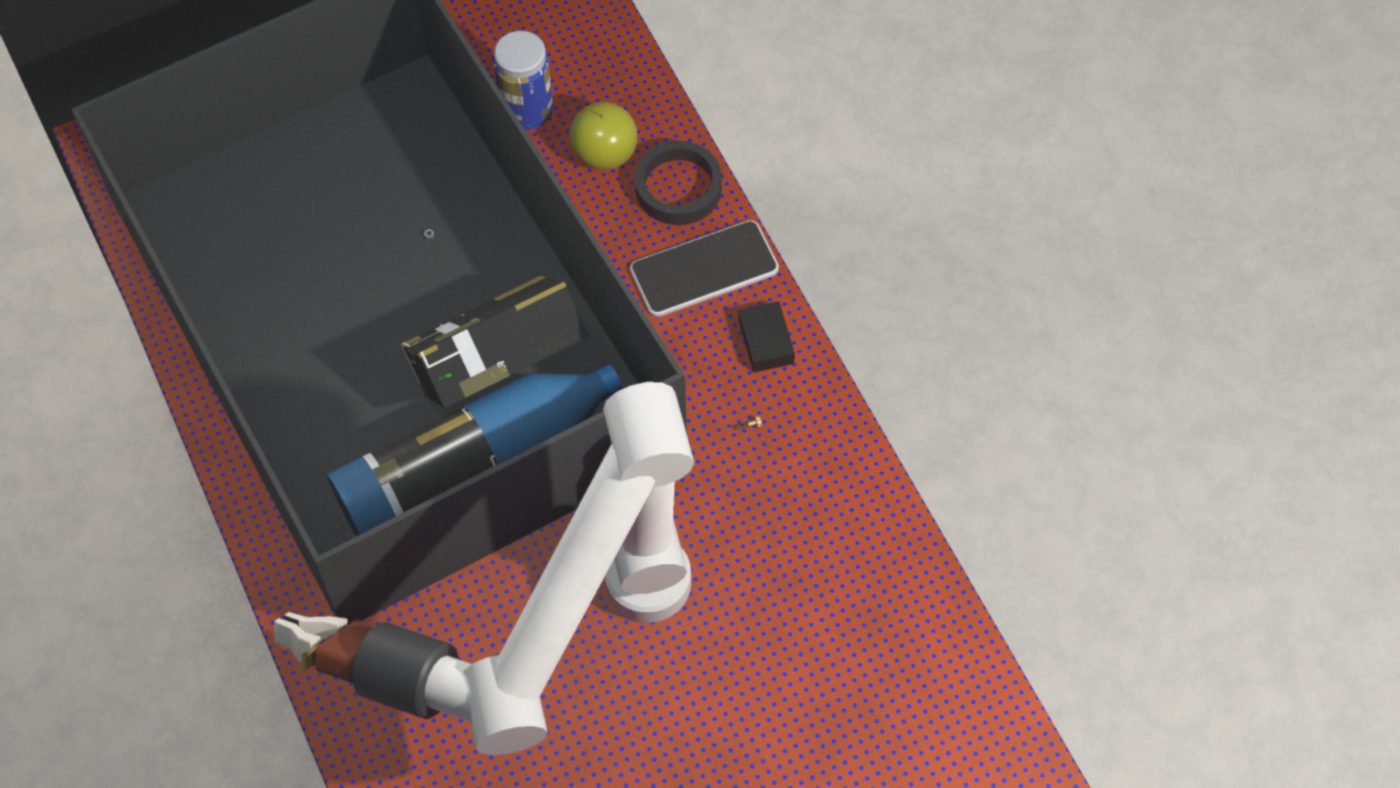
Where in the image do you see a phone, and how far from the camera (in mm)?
(703, 268), 2449 mm

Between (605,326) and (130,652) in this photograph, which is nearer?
(605,326)

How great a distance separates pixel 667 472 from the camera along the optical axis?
1.984 metres

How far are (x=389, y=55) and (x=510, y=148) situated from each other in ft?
0.770

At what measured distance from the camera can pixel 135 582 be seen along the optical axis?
2995 mm

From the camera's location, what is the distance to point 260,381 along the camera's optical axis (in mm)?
2393

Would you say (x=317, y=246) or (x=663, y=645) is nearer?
(x=663, y=645)

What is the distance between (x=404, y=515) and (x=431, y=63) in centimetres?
67.2

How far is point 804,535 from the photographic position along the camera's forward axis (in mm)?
2308

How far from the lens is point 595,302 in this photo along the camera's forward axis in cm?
239.4

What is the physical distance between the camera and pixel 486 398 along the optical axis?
90.34 inches

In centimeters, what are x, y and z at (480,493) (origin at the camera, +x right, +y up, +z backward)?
(-21.3, -9.6, -217.6)

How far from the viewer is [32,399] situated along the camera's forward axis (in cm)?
312.6

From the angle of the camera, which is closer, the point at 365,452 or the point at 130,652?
the point at 365,452

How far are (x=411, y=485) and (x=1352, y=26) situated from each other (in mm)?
1849

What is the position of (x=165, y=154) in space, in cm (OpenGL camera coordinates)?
(-59.3, 26.6, -249.0)

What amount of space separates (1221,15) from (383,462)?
5.706 ft

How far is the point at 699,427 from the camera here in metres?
2.367
